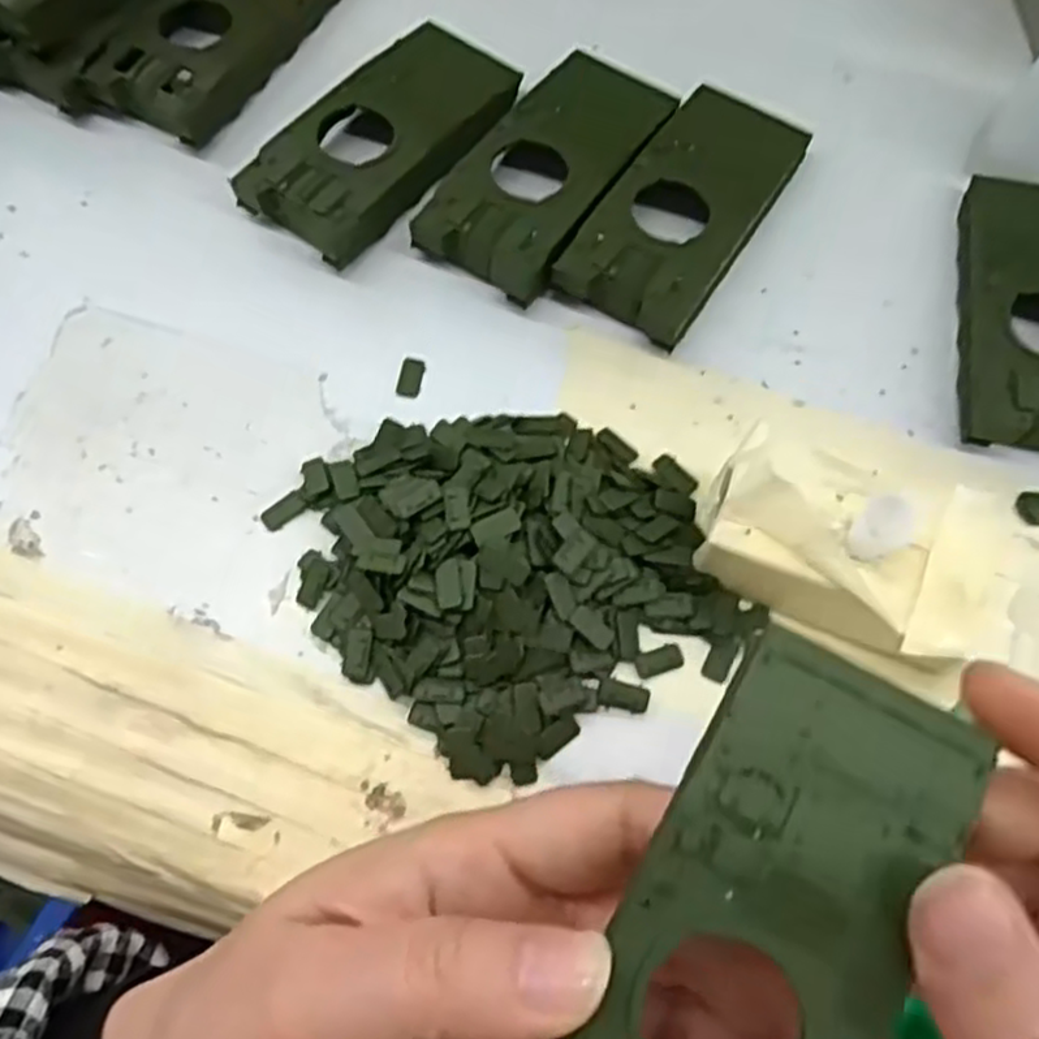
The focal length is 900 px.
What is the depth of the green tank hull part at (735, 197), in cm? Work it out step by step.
Edges: (750, 105), (607, 315)
Physical size ≈ 8.6 cm
Size in pixels = √((750 - 607)² + (315 - 105)²) = 254 px
Distance from the camera = focal length × physical size / size in pixels = 900 × 8.6 / 254 = 30.5 cm
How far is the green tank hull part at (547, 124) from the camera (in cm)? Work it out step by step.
Edges: (614, 68), (466, 270)
Physical size ≈ 8.7 cm
Size in pixels = √((614 - 466)² + (270 - 68)²) = 250 px
Distance from the camera = focal length × physical size / size in pixels = 900 × 8.7 / 250 = 31.3 cm
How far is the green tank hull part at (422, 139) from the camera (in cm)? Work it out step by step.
Edges: (283, 228), (471, 46)
Physical size ≈ 9.2 cm
Size in pixels = √((471 - 283)² + (228 - 46)²) = 262 px
Distance from the camera = focal length × physical size / size in pixels = 900 × 9.2 / 262 = 31.6 cm
